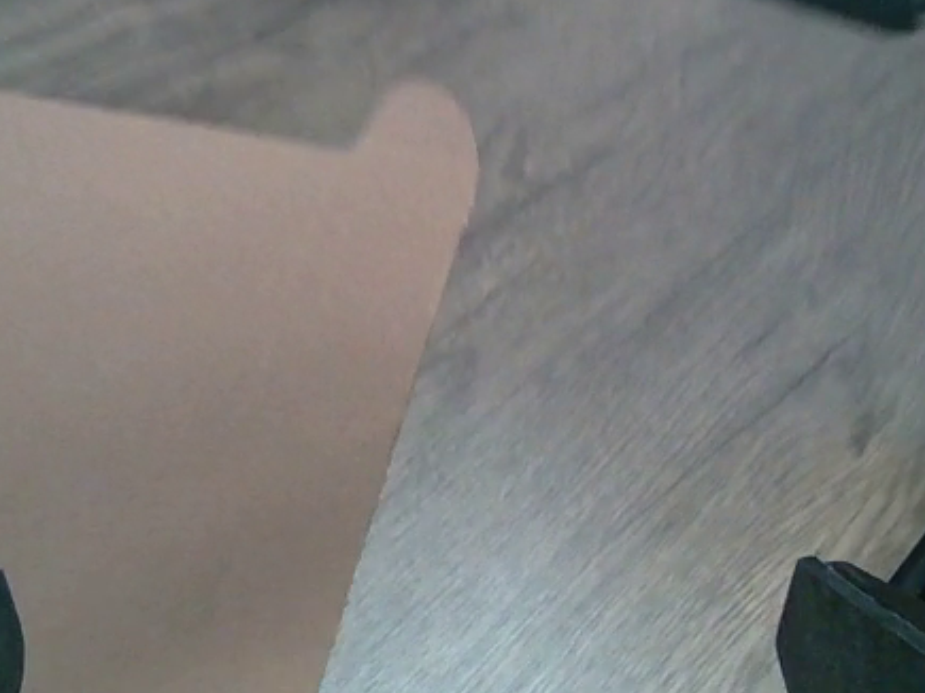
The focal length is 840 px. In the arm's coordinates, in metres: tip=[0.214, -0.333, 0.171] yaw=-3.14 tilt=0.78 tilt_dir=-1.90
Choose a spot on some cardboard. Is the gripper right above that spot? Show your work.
Cardboard: at (77, 347)
Going straight down, the gripper lands at: (229, 585)
Offset right in the image ≈ -0.049 m
Offset up in the image ≈ 0.068 m
Image right, in the arm's axes = (cos(yaw), sin(yaw)) = (cos(-3.14), sin(-3.14)) = (-1.000, -0.002)
Image up, in the arm's axes = (-sin(yaw), cos(yaw)) = (0.002, -1.000)
Move = offset right × image right + offset up × image up = -0.049 × (-1.000, -0.002) + 0.068 × (0.002, -1.000) = (0.049, -0.068) m
Goal = tip + move = (0.214, -0.333) + (0.049, -0.068) = (0.263, -0.401) m
Distance to move = √(0.049² + (-0.068)²) = 0.084 m
Lined up (within 0.02 m)? 0.084 ≥ 0.02, so no
